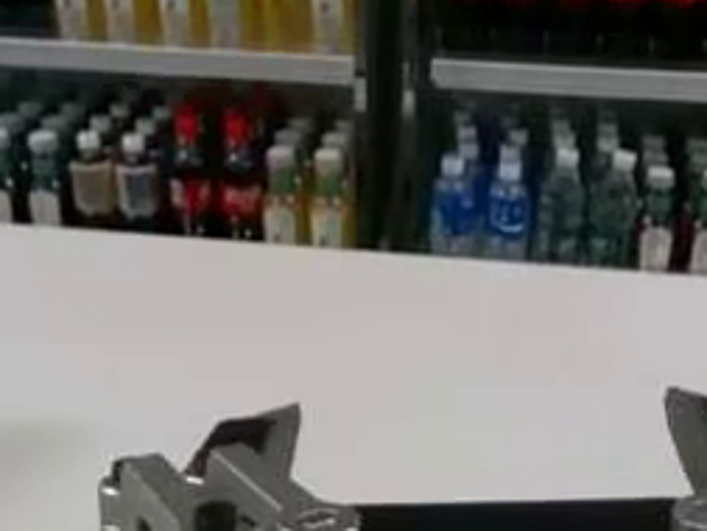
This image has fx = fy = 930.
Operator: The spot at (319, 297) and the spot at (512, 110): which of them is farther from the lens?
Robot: the spot at (512, 110)
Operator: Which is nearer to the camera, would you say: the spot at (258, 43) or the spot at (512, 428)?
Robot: the spot at (512, 428)
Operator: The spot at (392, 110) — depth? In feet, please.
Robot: approximately 4.0 feet
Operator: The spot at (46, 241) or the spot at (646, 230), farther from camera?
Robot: the spot at (646, 230)
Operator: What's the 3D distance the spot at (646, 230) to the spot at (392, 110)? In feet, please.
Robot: approximately 1.3 feet
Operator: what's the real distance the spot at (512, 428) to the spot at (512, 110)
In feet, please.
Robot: approximately 3.7 feet
